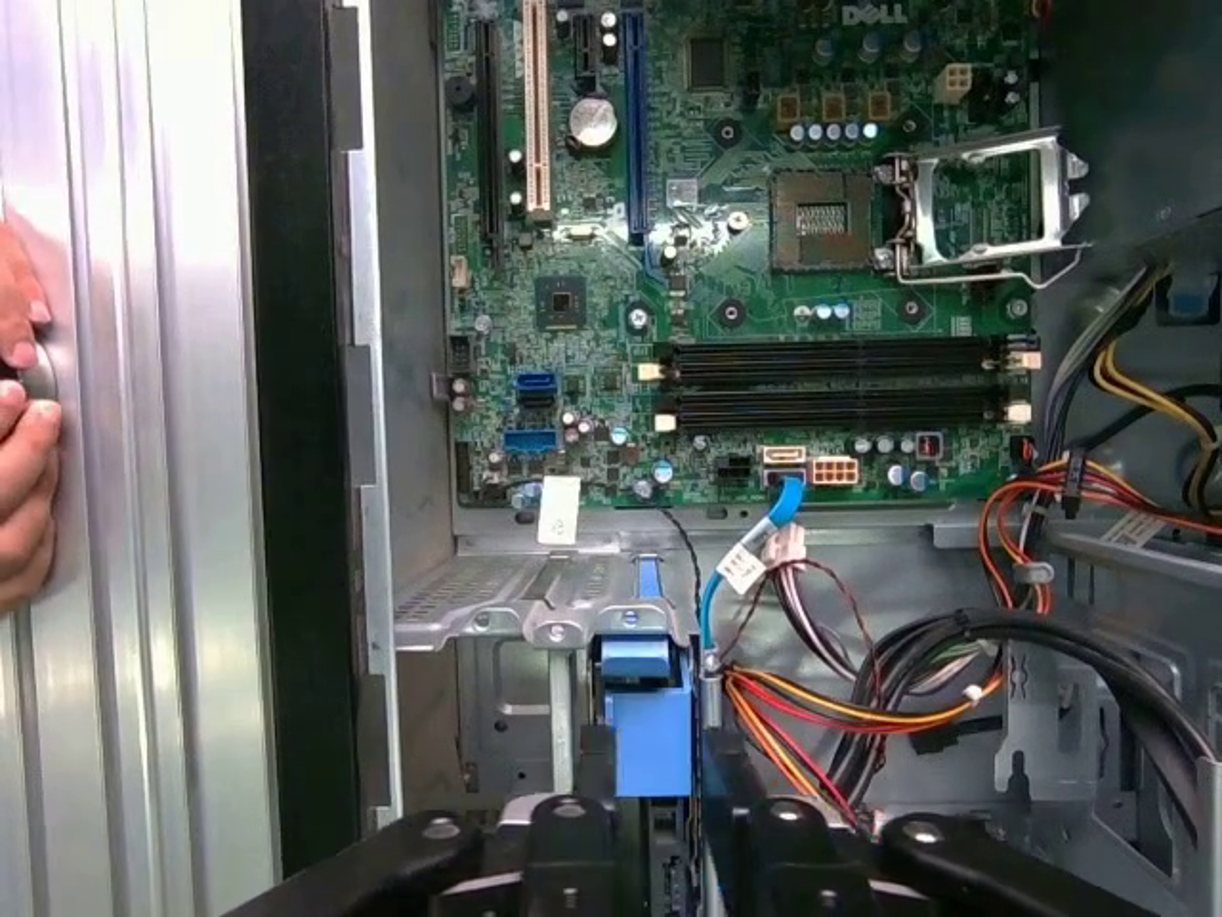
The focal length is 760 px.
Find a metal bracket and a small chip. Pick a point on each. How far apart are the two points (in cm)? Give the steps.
Metal bracket: at (909, 172), depth ≈ 30.6 cm
Small chip: at (707, 52), depth ≈ 31.2 cm
Offset in the image plane ≈ 9.7 cm
Depth offset = 31.2 - 30.6 = 0.6 cm
Distance = sqrt(offset in the image plane^2 + depth offset^2) = sqrt(9.7^2 + 0.6^2) = 9.7 cm
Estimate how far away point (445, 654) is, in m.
0.321
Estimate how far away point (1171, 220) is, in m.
0.241
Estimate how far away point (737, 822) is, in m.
0.115
